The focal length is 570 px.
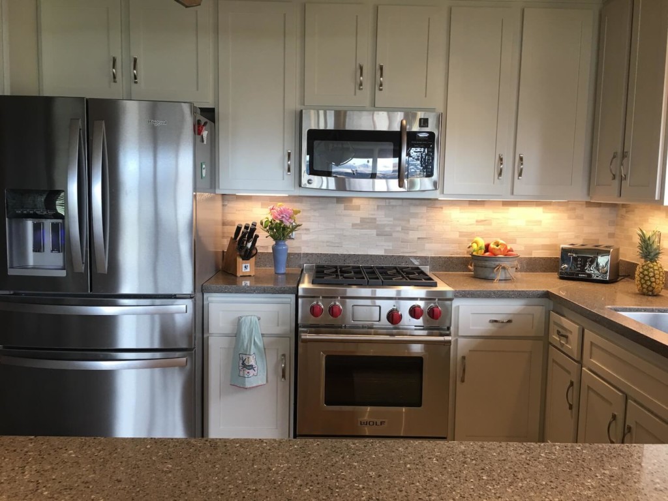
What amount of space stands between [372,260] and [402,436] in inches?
42.9

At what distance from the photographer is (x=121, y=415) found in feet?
9.07

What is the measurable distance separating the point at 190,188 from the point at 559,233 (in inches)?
88.2

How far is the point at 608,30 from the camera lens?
3.02m

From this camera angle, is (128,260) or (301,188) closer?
(128,260)

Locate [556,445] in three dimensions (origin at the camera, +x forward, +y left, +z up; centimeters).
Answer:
(111, -43, -38)

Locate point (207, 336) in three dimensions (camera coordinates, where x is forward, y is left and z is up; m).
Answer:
(2.93, 0.65, -0.44)

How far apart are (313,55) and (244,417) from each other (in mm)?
1958

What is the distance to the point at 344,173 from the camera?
315cm

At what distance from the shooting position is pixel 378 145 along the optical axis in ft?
10.3

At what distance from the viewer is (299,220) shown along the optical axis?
353 centimetres

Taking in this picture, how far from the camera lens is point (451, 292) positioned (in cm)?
289

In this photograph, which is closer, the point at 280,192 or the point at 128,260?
the point at 128,260

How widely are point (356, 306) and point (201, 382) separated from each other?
35.1 inches

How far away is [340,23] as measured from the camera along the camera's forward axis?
310cm

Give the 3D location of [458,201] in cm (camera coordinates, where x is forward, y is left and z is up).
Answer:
(351, -76, 30)

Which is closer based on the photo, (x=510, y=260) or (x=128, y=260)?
(x=128, y=260)

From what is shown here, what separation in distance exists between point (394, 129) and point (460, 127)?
372 mm

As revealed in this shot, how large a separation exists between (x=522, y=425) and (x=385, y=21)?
7.43ft

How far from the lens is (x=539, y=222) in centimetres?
353

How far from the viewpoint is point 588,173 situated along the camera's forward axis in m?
3.19
